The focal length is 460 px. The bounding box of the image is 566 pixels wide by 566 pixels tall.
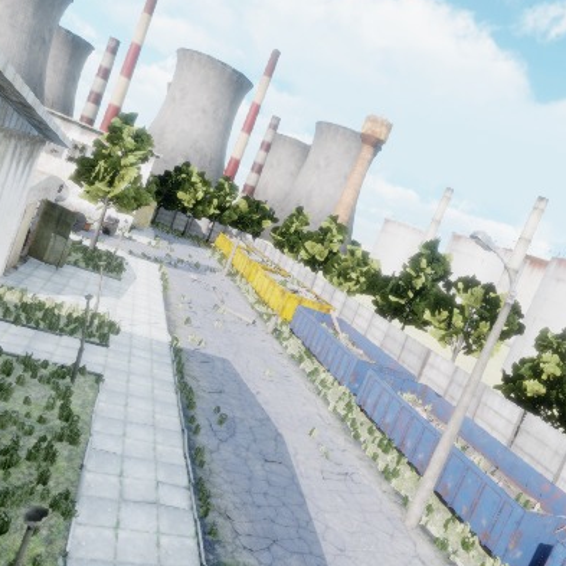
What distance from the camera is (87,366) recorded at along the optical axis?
61.6 feet

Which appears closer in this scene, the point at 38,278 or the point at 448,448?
the point at 448,448

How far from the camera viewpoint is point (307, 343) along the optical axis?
114 feet

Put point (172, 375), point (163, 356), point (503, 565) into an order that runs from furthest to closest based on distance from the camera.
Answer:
1. point (163, 356)
2. point (172, 375)
3. point (503, 565)

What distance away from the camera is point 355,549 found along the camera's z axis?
14067 millimetres

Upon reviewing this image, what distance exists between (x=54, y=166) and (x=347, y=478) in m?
48.1

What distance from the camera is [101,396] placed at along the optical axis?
17.0 metres

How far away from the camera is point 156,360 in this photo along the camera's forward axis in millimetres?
21981

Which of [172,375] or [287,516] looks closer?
[287,516]

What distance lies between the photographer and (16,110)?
8956 millimetres

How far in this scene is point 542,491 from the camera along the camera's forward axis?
64.7 ft

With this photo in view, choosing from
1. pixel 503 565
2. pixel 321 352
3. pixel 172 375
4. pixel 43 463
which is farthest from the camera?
pixel 321 352

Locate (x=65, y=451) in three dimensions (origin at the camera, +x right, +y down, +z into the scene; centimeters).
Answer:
(-615, 476, 1335)

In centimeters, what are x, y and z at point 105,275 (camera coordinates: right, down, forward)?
(-1255, -53, 3296)

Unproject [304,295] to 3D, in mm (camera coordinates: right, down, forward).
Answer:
(2026, 1184, 42811)

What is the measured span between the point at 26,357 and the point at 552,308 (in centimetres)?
6017

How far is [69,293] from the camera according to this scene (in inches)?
1045

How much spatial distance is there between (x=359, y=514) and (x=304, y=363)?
14045 millimetres

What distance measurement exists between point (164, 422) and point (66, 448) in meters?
3.93

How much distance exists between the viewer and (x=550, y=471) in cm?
2241

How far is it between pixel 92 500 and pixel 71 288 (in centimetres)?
1795

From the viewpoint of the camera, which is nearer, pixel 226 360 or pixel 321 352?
pixel 226 360

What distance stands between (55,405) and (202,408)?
5.84m
